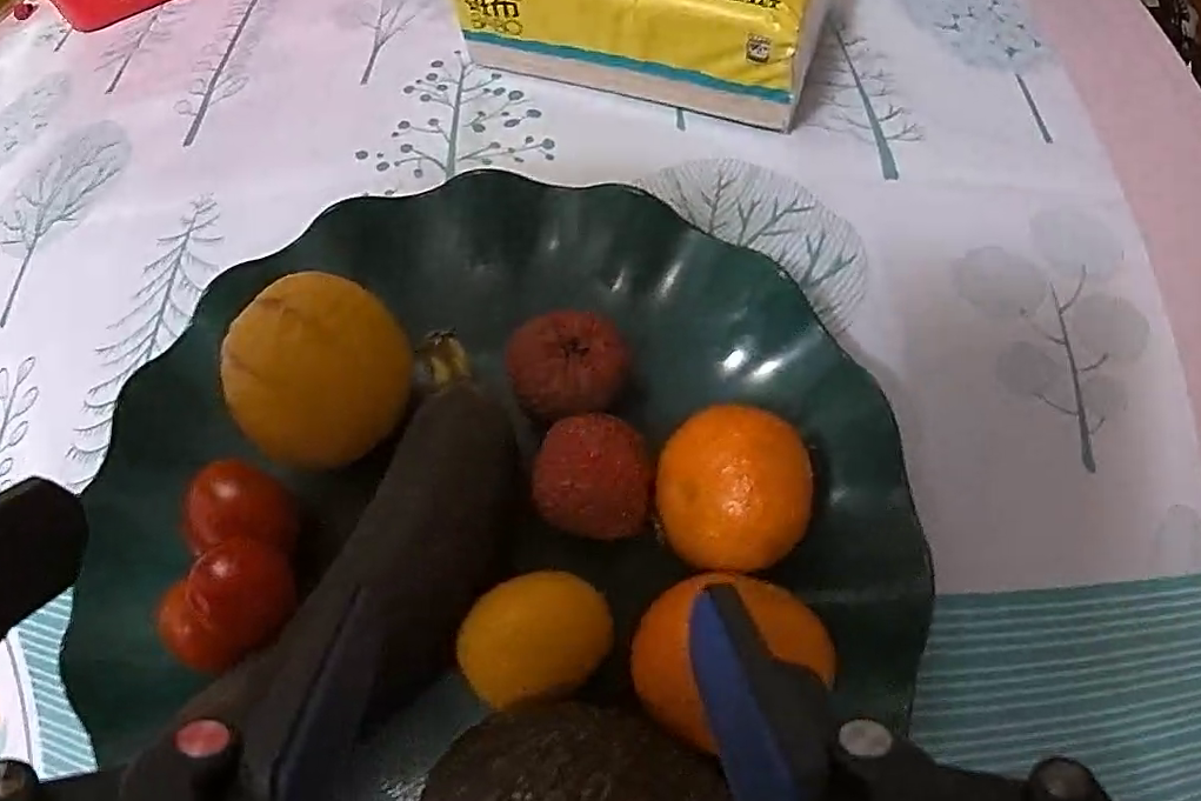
Question: To pick up the small reddish-brown fruit @ 589,464, how wide is it across? A rough figure will do. Answer in a sentence.
Answer: For the small reddish-brown fruit @ 589,464, the width is 3 centimeters.

Question: Which has the lower depth value, the dark green leaf-shaped plate @ 485,251 or the small reddish-brown fruit @ 589,464? Answer in a sentence.
Answer: Comparing the dark green leaf-shaped plate @ 485,251 with the small reddish-brown fruit @ 589,464, the nearer to the camera is the small reddish-brown fruit.

Question: What's the 3D distance the dark green leaf-shaped plate @ 485,251 to the small reddish-brown fruit @ 589,464? A rough figure will do. Answer in a sentence.
Answer: The direct distance between the dark green leaf-shaped plate @ 485,251 and the small reddish-brown fruit @ 589,464 works out to 8 centimeters.

